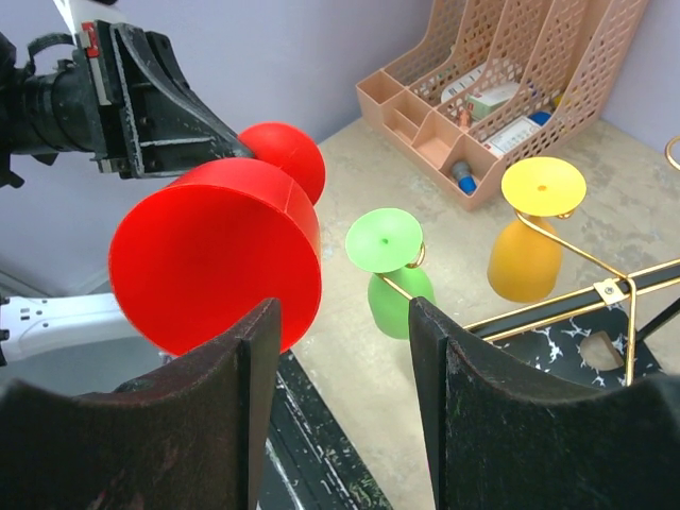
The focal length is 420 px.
From where the picture was taken, the point at [401, 354] is about 0.64 m away.
Looking through the camera, the point at [293, 104] is about 0.83 m away.
From the camera, the point at [590, 171] is more distant than the point at [121, 244] by 0.56 m.
